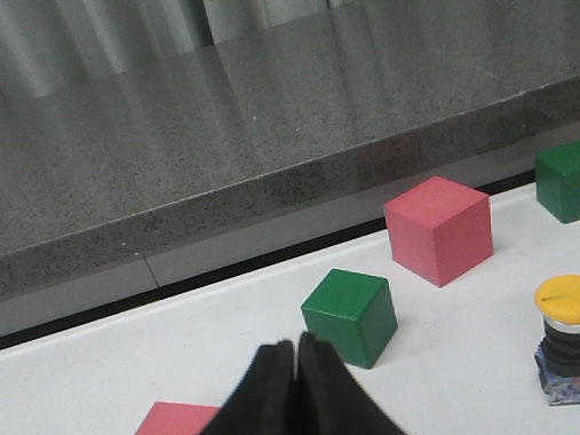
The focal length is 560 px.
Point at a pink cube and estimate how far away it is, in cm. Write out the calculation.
Location: (438, 222)
Endpoints: (393, 256), (488, 202)
Apparent span = √((488 − 393)² + (256 − 202)²) = 109 px
True span ≈ 9.2 cm
Distance = focal length × true span ÷ apparent span = 560 × 9.2 ÷ 109 = 47.3 cm
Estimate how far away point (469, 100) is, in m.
0.516
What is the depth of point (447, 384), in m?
0.381
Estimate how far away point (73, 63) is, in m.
1.058
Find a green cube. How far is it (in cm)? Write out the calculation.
Location: (347, 311)
Endpoints: (320, 282), (388, 339)
Apparent span = √((388 − 320)² + (339 − 282)²) = 89 px
True span ≈ 6.7 cm
Distance = focal length × true span ÷ apparent span = 560 × 6.7 ÷ 89 = 42.2 cm
